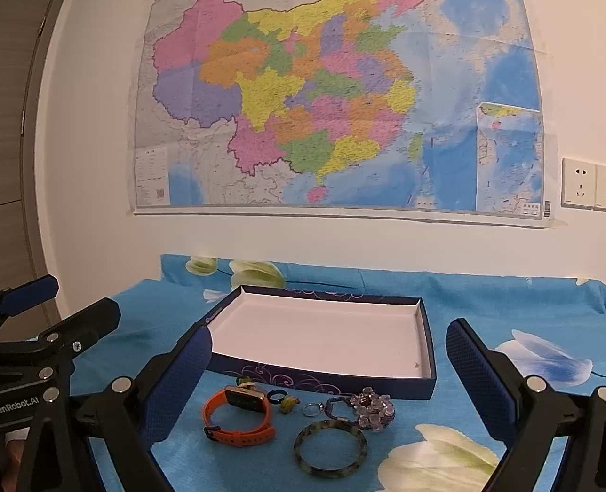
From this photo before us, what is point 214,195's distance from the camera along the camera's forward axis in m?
0.575

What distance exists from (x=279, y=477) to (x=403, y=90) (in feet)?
1.744

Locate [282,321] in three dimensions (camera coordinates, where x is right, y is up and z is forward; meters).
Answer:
(-0.032, -0.113, 0.423)

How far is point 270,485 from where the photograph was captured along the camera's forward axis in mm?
166

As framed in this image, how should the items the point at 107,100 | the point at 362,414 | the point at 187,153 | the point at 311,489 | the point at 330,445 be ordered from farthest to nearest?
the point at 107,100 > the point at 187,153 > the point at 362,414 > the point at 330,445 > the point at 311,489

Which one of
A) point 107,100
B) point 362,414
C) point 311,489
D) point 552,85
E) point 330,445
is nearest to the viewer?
point 311,489

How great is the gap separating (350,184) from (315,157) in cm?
7.7

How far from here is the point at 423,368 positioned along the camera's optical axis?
29.1cm

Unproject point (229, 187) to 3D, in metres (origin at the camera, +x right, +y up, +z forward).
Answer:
(-0.147, 0.116, 0.558)

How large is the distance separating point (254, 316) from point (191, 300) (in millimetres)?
142

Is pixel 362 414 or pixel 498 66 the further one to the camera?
pixel 498 66

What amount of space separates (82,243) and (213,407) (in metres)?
0.930

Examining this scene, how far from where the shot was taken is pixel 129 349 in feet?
1.100

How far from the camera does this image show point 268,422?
0.225m

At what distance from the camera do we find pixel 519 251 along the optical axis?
405 mm

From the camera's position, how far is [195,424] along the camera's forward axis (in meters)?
0.228

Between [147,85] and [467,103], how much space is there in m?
0.722

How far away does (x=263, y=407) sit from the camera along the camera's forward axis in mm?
244

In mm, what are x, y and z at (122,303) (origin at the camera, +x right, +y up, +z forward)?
(-346, -108, 467)

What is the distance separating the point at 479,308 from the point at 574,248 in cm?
23.6

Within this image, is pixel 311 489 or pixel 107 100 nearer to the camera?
pixel 311 489

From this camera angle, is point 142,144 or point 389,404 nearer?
point 389,404

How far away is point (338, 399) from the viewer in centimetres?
26.1
